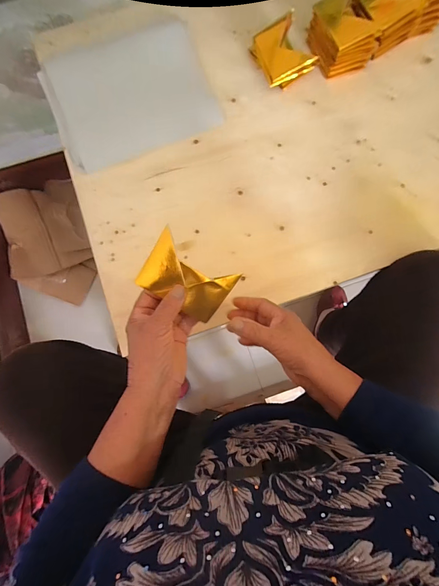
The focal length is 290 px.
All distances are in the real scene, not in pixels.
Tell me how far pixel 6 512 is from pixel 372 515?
0.594 meters

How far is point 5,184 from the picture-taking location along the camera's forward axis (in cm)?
93.8

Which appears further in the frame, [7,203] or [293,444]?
[7,203]

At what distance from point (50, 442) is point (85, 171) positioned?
43.1cm

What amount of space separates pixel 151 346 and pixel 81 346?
23.5 centimetres

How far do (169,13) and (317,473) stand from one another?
0.797 meters

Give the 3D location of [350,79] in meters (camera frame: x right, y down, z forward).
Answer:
(0.236, -0.377, 0.550)

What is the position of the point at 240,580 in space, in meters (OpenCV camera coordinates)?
(0.012, 0.164, 0.153)

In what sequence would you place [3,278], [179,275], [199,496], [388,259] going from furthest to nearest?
[3,278], [388,259], [179,275], [199,496]

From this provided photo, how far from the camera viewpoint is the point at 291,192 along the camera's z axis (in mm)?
499

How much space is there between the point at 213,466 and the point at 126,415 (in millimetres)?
99

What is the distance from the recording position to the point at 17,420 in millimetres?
393

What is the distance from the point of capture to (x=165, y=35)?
1.953ft

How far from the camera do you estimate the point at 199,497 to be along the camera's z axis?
21.2 centimetres

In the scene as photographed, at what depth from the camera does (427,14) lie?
536 mm

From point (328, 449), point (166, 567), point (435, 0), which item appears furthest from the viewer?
point (435, 0)

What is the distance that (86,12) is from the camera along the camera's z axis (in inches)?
26.09

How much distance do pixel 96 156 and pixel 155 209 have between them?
0.143m

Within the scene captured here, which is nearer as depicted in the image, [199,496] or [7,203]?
[199,496]

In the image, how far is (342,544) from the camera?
0.160 metres

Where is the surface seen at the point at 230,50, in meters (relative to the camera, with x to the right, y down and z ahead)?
(0.023, -0.442, 0.584)

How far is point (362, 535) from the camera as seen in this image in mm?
163

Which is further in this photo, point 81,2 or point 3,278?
point 3,278
